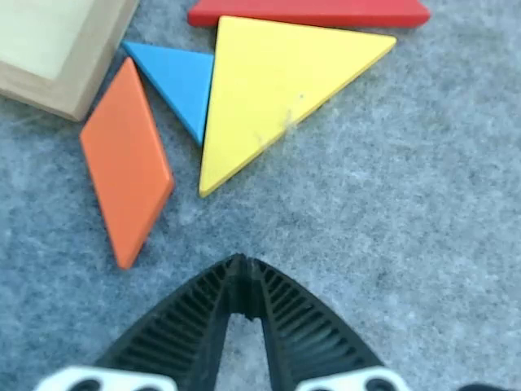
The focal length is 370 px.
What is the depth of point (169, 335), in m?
0.09
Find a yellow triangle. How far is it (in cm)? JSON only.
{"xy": [278, 69], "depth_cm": 13.6}
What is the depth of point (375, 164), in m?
0.14
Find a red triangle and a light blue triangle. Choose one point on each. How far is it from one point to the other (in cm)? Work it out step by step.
Red triangle: at (334, 14), depth ≈ 14.2 cm
Light blue triangle: at (180, 73), depth ≈ 13.3 cm
Difference in the image plane ≈ 6.3 cm
Depth difference = 14.2 - 13.3 = 0.9 cm
Straight-line distance = sqrt(difference in the image plane^2 + depth difference^2) = sqrt(6.3^2 + 0.9^2) = 6.4 cm
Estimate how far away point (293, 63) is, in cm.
13.7
